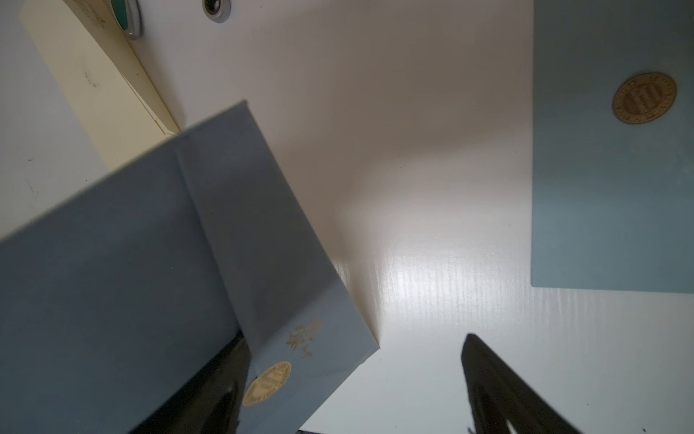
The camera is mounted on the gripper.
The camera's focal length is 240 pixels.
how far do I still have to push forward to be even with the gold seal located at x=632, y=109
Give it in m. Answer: around 0.097m
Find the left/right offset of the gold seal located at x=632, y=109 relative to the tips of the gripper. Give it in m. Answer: 0.169m right
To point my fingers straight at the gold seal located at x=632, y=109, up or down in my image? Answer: up
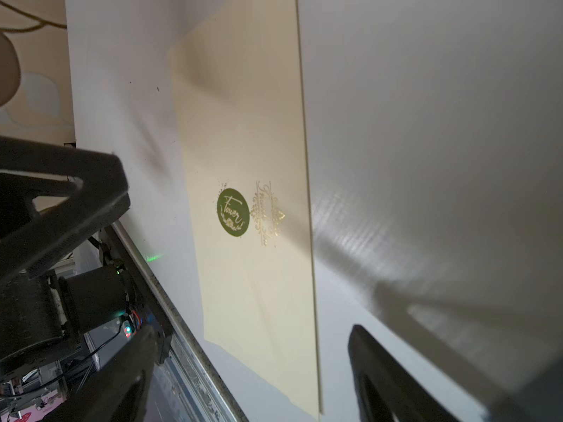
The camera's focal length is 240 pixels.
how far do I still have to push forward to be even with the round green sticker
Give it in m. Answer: around 0.077m
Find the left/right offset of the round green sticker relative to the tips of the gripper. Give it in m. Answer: 0.012m left
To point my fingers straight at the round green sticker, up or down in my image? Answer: up
